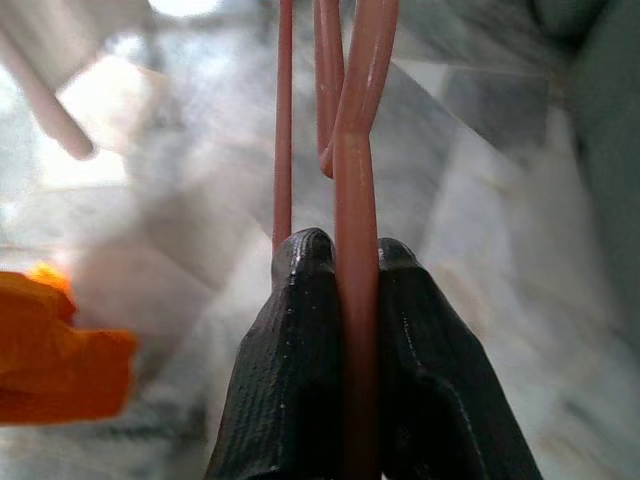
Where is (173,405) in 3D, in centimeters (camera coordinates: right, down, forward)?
(-23.7, 27.4, 65.4)

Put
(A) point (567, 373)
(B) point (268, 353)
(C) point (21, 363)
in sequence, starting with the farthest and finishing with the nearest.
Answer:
(A) point (567, 373), (C) point (21, 363), (B) point (268, 353)

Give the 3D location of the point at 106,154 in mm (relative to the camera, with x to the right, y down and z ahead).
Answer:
(-428, -164, 809)

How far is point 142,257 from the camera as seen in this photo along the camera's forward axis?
2.489ft

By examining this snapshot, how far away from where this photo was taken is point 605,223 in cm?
74.3

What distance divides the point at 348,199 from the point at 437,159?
79.4 cm

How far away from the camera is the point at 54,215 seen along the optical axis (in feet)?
2.52

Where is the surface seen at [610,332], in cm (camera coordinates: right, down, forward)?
(55.8, 18.5, 77.7)

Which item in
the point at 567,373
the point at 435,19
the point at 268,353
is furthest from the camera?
the point at 435,19

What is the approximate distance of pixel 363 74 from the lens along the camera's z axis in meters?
0.08

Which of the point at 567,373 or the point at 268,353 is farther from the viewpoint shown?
the point at 567,373

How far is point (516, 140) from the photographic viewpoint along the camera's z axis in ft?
2.75

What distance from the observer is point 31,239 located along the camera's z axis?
74.9 centimetres

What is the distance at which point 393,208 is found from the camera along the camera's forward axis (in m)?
0.79

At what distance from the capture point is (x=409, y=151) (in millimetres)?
824

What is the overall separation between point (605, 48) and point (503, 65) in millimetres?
197

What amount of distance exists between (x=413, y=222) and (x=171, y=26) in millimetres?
696

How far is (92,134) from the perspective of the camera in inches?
32.33

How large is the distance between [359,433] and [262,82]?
886 mm

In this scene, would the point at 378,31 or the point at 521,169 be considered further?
the point at 521,169

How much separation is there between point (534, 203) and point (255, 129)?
580 mm

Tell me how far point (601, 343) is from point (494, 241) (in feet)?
0.92
